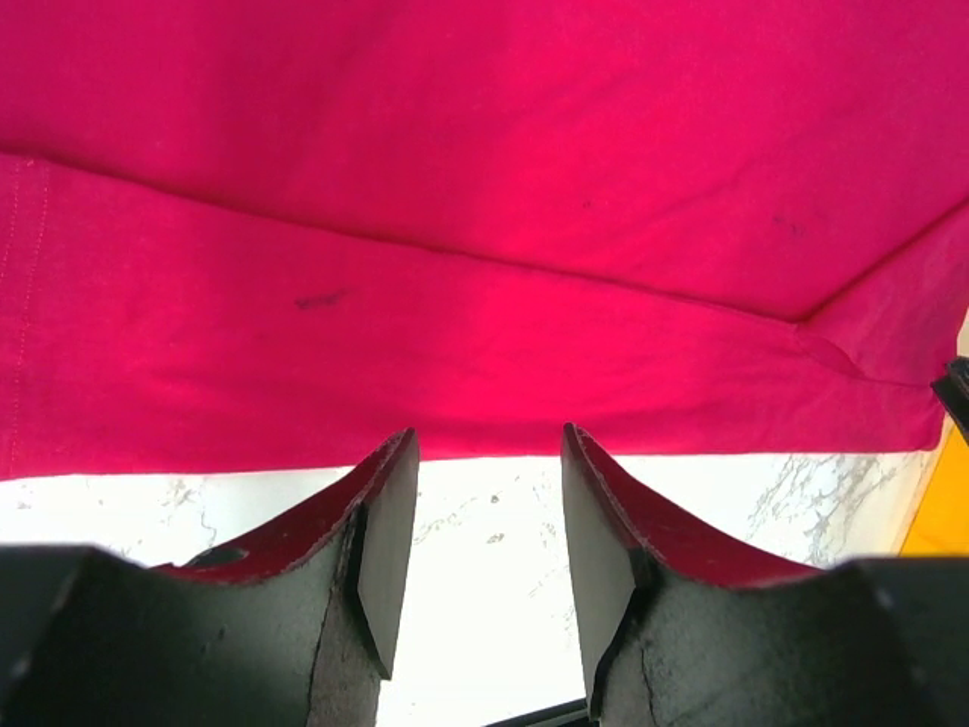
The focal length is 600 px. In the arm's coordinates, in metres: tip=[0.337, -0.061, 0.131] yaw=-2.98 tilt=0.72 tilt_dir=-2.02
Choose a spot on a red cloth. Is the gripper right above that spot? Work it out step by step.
Red cloth: at (305, 230)
Spot straight below the gripper: (361, 335)
Offset right in the picture ≈ -0.019 m
Offset up in the picture ≈ 0.044 m
Picture right, in the arm's axes = (cos(yaw), sin(yaw)) = (cos(-2.98), sin(-2.98)) = (-0.987, -0.161)
Picture up, in the arm's axes = (-sin(yaw), cos(yaw)) = (0.161, -0.987)
Move = offset right × picture right + offset up × picture up = -0.019 × (-0.987, -0.161) + 0.044 × (0.161, -0.987) = (0.026, -0.040) m
Goal = tip + move = (0.337, -0.061) + (0.026, -0.040) = (0.363, -0.101) m
Distance to move = √(0.026² + (-0.040)²) = 0.048 m
Lined up (within 0.02 m)? 0.048 ≥ 0.02, so no
